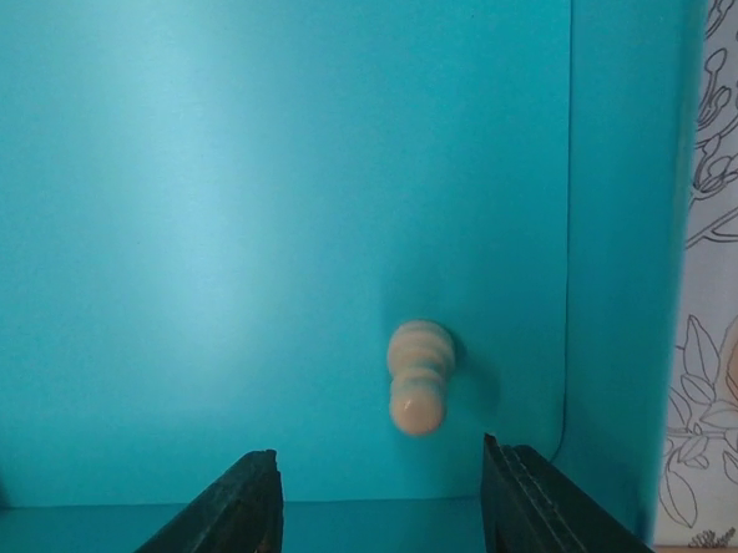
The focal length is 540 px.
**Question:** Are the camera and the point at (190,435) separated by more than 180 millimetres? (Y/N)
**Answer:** N

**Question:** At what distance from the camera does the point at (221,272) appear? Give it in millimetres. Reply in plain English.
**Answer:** I'd say 126 millimetres.

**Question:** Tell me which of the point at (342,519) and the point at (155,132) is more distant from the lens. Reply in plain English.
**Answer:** the point at (342,519)

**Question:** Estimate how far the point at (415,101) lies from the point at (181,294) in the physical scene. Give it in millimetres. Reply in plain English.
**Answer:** Best guess: 71 millimetres.

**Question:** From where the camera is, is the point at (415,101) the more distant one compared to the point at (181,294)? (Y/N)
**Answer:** N

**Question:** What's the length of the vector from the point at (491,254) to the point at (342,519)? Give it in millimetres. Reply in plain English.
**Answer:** It's about 80 millimetres.

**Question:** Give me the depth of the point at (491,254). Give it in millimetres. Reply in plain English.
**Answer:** Its depth is about 118 millimetres.

